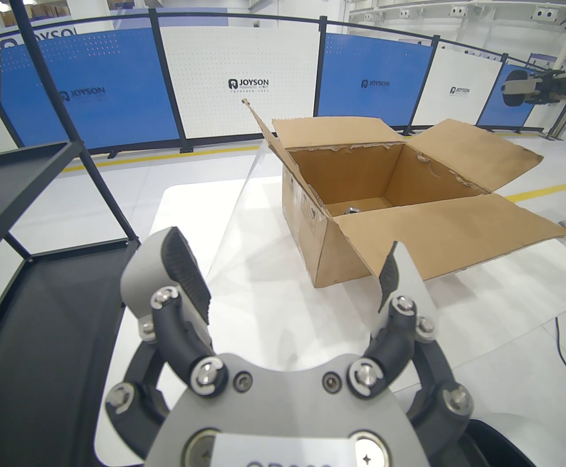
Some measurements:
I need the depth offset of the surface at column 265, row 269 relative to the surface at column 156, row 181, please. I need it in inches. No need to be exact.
Looks like -57 inches.
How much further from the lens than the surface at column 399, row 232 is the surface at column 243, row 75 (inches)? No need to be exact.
The surface at column 243, row 75 is farther by 70 inches.
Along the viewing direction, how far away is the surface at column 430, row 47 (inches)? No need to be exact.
About 89 inches from the camera.
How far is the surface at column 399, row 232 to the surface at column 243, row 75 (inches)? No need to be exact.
My estimate is 96 inches.
